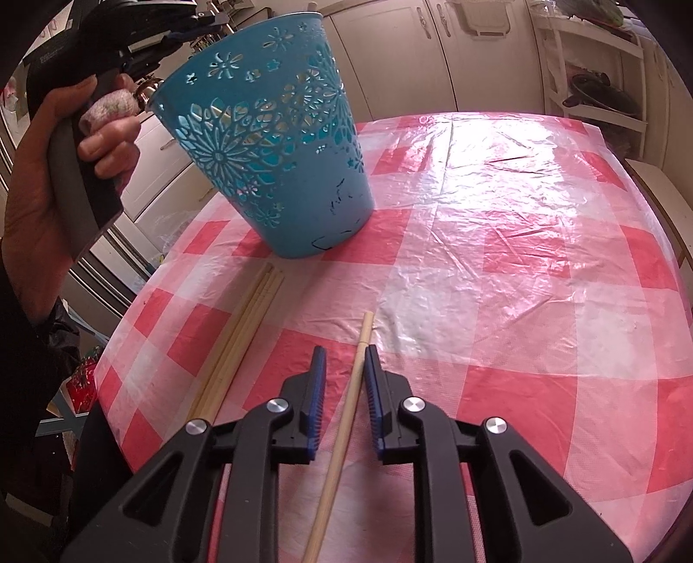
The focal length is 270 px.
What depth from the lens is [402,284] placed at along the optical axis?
0.500 feet

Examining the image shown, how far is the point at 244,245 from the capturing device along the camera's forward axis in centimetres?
24.6

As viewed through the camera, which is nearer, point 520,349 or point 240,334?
point 520,349

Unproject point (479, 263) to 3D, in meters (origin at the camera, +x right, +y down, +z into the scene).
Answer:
(0.077, -0.016, 0.141)

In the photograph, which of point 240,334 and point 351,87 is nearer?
point 240,334

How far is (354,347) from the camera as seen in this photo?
0.138m

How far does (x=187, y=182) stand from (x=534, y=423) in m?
1.379

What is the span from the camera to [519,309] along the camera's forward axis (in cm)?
11.4

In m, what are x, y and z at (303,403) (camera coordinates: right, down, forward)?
(-0.015, 0.038, 0.084)

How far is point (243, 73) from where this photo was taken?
90 mm

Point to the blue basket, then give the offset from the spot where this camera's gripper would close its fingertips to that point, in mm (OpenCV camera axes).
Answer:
(277, 143), offset (-39, -116, -3)

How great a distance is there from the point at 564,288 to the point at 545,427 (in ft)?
0.245

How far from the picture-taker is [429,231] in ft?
0.561

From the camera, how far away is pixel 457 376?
0.354 feet

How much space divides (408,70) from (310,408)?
1.134m

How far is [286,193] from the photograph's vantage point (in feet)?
0.501

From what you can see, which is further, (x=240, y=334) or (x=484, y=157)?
(x=484, y=157)

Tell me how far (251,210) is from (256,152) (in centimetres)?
4.8

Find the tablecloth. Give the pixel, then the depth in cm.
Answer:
[519, 243], 13.7 cm
